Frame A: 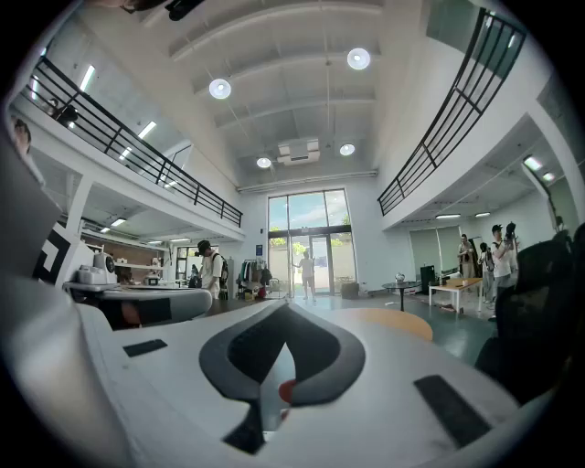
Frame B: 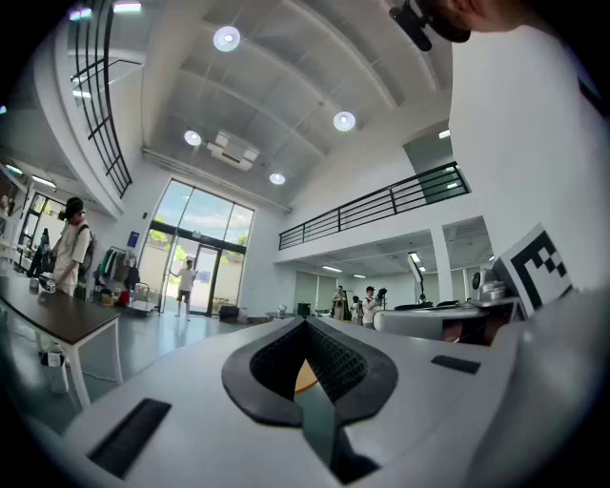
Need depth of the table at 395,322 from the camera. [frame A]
Around 0.70 m.
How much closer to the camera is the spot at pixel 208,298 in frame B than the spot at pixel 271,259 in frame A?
1.29 m.
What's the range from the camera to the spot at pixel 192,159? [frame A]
Around 3.14 m.
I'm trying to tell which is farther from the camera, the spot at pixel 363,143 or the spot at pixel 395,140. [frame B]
The spot at pixel 363,143.
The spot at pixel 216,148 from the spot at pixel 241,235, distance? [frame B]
Around 2.87 m.
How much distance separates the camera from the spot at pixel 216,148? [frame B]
Around 3.16 m.
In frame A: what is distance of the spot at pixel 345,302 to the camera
Around 3.54 m.
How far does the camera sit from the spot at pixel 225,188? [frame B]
Around 4.47 m.
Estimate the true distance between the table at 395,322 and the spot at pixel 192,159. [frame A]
Around 4.98 m.
